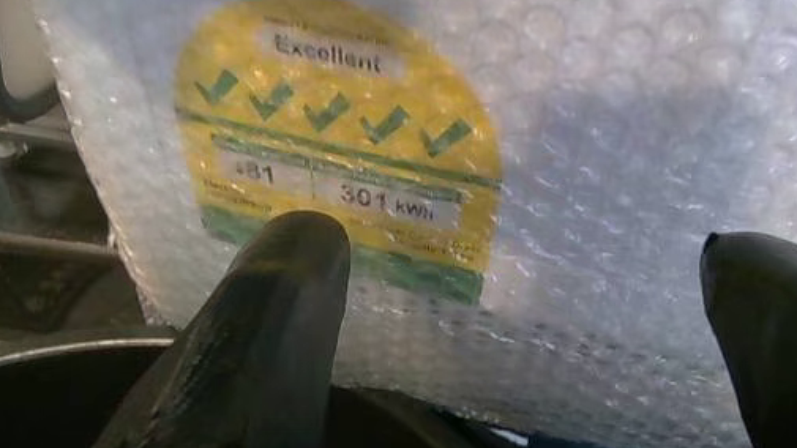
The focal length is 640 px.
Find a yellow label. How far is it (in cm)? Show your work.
Position in the image: (338, 149)
Edge pixels: (174, 89), (502, 177)
Size in the image = √((502 − 174)² + (177 − 89)²) = 340 px
Actual size ≈ 8.6 cm
Depth = focal length × actual size / size in the image = 640 × 8.6 / 340 = 16.2 cm
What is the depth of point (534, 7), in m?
0.129
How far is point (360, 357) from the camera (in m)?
0.221
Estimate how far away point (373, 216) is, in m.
0.174
